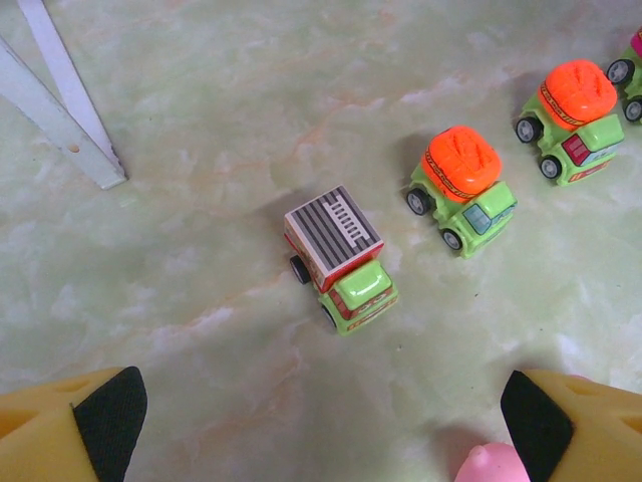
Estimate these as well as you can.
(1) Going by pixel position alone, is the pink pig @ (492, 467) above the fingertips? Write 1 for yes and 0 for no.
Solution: 0.
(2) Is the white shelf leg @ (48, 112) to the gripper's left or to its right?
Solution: Left.
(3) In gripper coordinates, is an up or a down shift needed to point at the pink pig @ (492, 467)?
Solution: Down.
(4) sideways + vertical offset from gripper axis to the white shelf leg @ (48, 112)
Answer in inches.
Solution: 3.8 inches left and 1.8 inches up.
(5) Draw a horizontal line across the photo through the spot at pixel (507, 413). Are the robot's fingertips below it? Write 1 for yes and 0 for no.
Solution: 0.
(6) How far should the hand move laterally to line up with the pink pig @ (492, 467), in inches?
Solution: 2.2 inches right.
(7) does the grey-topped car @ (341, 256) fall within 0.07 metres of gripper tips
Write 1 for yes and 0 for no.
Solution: 1
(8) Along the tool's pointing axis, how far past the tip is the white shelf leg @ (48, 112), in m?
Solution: 0.068 metres.
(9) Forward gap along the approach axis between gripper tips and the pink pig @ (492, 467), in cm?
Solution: 1.1 centimetres.
